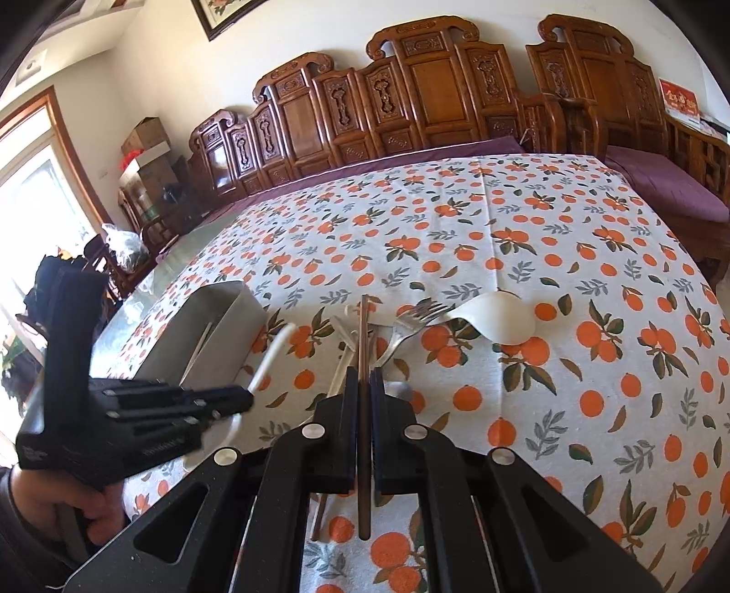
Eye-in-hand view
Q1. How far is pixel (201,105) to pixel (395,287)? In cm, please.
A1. About 202.7 centimetres

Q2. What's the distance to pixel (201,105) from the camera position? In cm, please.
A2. About 129.2 centimetres

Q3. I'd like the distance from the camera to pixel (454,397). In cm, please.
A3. About 19.0 centimetres

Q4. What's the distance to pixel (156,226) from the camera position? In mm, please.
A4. About 1472 millimetres

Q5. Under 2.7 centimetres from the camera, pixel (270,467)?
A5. Nope

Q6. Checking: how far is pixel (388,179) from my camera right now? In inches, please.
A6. About 22.2 inches

